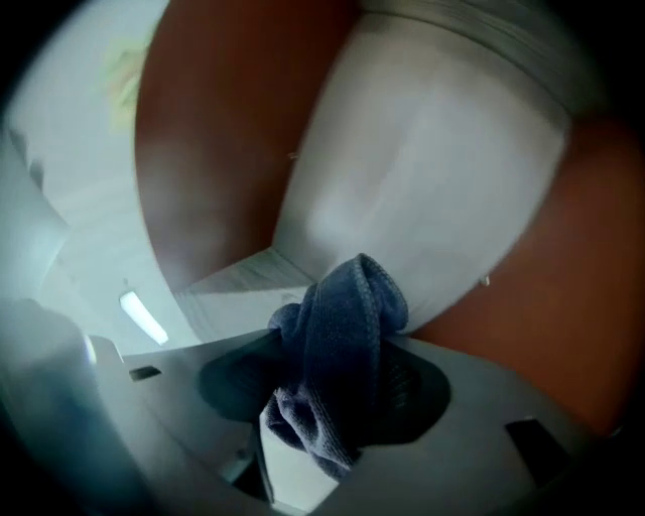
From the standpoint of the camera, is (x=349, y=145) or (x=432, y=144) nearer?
(x=432, y=144)

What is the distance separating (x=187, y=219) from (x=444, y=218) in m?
0.189

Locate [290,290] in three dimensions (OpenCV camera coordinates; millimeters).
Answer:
(-35, 39, 166)

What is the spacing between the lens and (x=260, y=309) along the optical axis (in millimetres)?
134

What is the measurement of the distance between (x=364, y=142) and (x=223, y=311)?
0.187m

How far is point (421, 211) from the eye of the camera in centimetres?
10.6

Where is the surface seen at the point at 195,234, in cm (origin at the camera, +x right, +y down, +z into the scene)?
(-9.4, -1.6, 9.4)

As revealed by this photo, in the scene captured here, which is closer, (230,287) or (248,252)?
(230,287)

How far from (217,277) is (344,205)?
0.143m

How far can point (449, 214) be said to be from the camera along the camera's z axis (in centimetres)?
9.6

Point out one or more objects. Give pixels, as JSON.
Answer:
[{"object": "bunched dark blue cloth", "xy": [345, 347]}]

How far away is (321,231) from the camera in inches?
6.20

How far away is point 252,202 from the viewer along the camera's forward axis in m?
0.127

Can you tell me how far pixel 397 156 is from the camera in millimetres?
99

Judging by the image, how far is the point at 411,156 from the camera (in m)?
0.094

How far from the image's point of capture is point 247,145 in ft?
0.286

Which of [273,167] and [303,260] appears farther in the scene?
[303,260]

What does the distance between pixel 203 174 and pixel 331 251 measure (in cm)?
13.0
